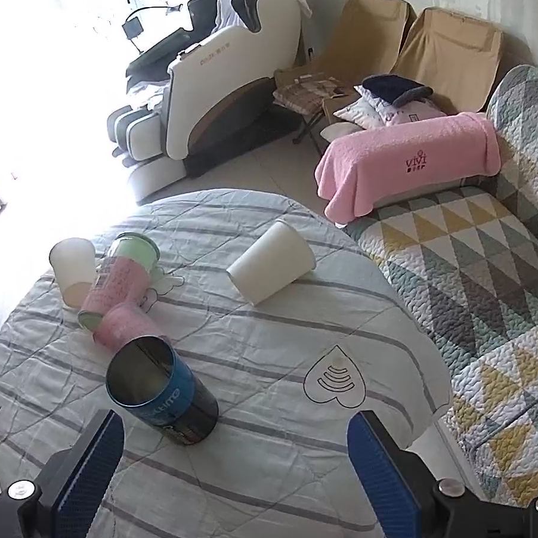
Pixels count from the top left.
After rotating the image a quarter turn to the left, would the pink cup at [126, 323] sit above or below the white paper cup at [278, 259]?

below

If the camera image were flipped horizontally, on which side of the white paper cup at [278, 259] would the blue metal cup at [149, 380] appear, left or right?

right

